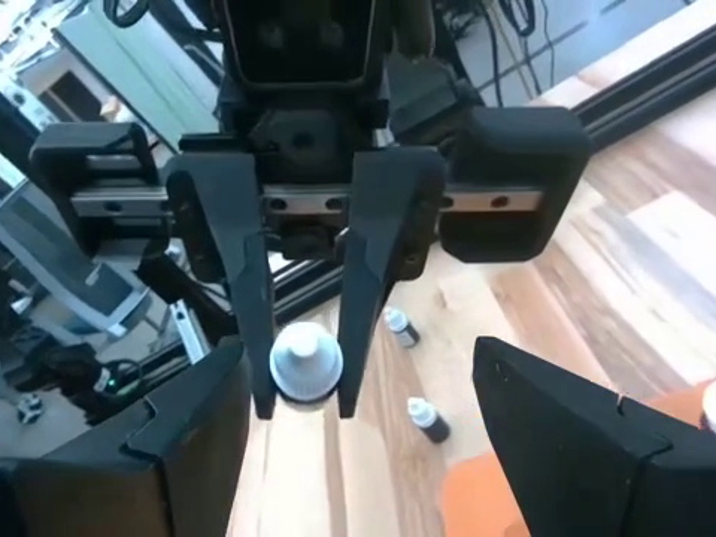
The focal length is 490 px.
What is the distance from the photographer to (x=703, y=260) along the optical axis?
0.381 metres

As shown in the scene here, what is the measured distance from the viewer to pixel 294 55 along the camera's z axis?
15.8 centimetres

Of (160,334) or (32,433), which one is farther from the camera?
(32,433)

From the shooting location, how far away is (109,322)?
75.43 inches

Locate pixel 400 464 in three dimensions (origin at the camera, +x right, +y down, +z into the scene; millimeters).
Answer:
(33, 157, 390)

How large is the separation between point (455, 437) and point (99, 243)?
29.9 cm

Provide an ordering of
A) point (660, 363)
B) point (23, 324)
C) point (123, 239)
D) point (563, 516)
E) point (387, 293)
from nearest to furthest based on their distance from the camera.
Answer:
point (563, 516) → point (387, 293) → point (123, 239) → point (660, 363) → point (23, 324)

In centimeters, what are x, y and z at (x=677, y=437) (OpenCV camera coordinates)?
(4.1, 2.2, 6.6)

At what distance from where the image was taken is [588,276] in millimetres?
424

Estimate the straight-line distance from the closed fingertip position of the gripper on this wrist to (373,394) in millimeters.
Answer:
362

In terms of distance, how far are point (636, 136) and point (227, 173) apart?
0.496 meters

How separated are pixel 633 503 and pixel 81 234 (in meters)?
0.189

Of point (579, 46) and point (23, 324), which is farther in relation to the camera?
point (579, 46)

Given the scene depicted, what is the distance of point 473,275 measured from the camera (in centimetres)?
49.9

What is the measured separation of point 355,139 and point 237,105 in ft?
0.140

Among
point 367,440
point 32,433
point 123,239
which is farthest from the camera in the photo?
point 32,433

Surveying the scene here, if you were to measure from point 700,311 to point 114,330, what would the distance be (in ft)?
6.684

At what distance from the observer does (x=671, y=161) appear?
0.464m

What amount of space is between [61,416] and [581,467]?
3346mm

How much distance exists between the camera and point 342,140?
0.171 metres

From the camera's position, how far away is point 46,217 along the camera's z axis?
1.804 m

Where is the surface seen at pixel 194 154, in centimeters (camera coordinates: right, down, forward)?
(-5.2, -3.6, 14.9)

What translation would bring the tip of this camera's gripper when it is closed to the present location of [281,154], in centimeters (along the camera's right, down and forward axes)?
(-2.9, -6.0, 6.1)

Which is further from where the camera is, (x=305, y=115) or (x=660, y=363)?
(x=660, y=363)

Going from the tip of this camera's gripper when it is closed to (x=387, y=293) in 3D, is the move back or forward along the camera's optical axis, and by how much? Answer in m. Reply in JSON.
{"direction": "forward", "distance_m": 0.053}

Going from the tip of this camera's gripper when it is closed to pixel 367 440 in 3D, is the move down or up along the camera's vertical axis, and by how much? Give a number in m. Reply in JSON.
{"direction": "down", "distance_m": 0.130}

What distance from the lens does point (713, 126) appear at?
46.8cm
